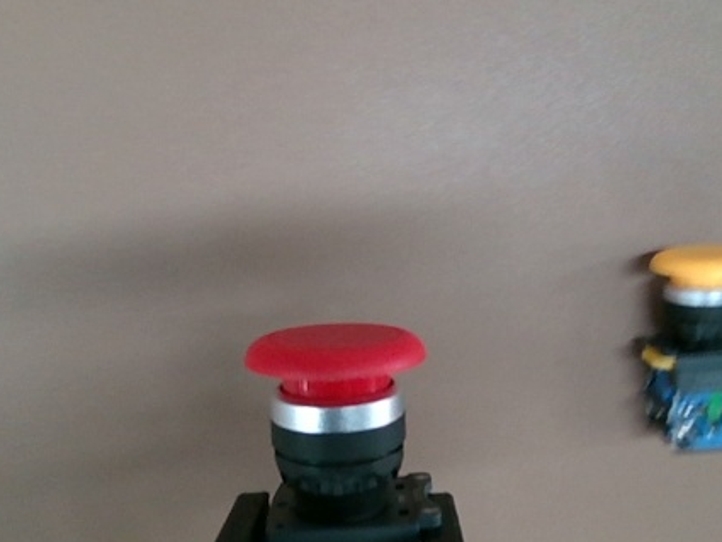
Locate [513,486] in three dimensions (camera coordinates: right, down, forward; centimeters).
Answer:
(6.7, 9.4, 28.2)

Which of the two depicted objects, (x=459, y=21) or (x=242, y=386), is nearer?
(x=459, y=21)

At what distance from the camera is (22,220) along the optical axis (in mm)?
272

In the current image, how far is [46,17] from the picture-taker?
0.261 metres

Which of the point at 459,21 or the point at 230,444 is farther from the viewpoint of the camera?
the point at 230,444

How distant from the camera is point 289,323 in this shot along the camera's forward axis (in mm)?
275

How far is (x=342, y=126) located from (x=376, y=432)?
156 millimetres

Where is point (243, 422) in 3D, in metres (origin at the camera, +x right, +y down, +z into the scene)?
(-0.050, 0.065, 0.281)

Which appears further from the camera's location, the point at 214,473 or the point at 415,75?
the point at 214,473

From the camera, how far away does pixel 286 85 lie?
0.262 m

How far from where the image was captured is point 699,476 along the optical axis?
28.0 centimetres

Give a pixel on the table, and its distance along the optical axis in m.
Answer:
[179, 82], 0.263 m

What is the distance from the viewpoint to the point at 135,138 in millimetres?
266

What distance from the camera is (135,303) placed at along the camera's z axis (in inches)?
10.84

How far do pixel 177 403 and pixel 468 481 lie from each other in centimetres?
12.9

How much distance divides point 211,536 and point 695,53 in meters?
0.286

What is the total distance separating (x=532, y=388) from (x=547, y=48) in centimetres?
13.9

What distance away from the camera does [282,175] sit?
0.875ft
